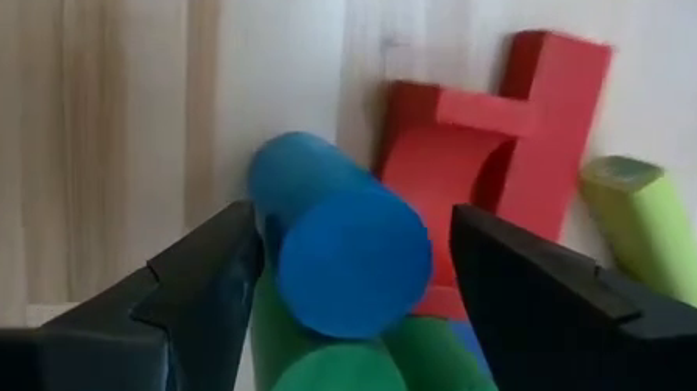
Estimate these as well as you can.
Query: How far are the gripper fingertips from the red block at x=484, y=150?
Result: 56 millimeters
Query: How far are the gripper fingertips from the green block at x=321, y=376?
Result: 32 millimeters
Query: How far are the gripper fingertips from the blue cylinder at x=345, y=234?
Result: 18 millimeters
